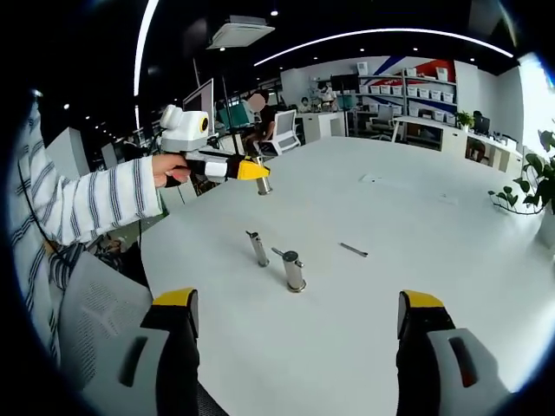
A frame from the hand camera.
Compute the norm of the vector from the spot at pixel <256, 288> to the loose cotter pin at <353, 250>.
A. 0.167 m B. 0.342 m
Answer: A
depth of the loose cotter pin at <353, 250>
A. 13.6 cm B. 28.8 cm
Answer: B
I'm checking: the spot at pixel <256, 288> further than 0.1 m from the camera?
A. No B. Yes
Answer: B
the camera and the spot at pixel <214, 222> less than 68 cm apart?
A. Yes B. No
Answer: A
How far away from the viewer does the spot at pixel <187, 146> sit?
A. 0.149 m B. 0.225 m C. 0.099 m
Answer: B
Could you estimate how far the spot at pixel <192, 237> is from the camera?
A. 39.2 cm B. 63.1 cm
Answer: A
